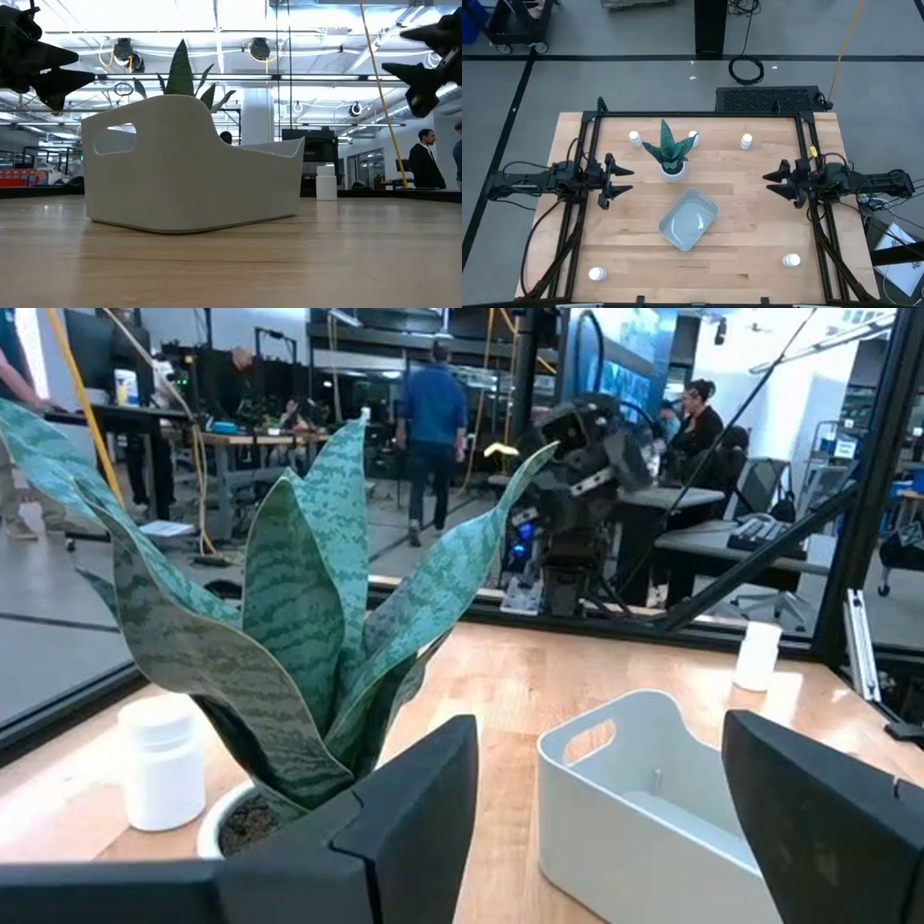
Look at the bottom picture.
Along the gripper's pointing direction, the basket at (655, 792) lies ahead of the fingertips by 0.261 m.
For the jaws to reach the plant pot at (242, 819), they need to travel 0.146 m left, 0.110 m down and 0.112 m forward.
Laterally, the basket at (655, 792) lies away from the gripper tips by 0.071 m right.
